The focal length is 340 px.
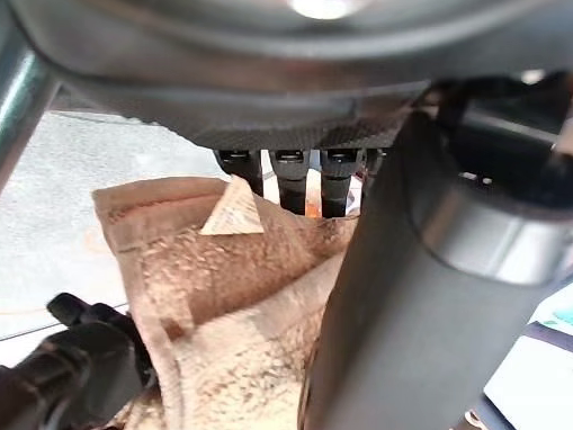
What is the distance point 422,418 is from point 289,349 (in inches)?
2.16

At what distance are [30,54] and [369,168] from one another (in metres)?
0.257

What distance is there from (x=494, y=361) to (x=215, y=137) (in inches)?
3.00

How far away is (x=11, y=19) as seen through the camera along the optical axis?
9.10 inches

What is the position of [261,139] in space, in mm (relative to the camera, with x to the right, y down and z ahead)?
(-6, -18, 84)

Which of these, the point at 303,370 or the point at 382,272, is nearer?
the point at 382,272

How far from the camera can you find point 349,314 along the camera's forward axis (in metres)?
0.071

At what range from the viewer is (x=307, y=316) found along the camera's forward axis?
0.125 meters

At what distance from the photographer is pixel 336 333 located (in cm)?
7.7

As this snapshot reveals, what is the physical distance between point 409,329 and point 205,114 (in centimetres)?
5.5

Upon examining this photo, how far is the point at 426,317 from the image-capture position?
0.193ft

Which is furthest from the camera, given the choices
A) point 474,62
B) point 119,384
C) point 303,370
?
point 119,384

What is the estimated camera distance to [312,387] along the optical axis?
0.307ft

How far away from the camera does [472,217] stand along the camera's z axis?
4.8 cm

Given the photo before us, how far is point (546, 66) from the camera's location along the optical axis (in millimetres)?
49

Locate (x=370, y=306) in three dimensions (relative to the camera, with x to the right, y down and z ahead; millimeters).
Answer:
(17, 18, 64)

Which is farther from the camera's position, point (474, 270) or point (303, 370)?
point (303, 370)

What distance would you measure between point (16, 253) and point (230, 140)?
98.8cm

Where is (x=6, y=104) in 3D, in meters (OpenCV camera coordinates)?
(-0.200, -0.079, 0.258)

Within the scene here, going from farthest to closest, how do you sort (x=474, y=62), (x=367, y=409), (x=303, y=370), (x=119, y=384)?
(x=119, y=384)
(x=303, y=370)
(x=367, y=409)
(x=474, y=62)

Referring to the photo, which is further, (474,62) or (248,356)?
(248,356)

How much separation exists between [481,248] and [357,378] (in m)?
0.042

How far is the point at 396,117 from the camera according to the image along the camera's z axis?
0.062m
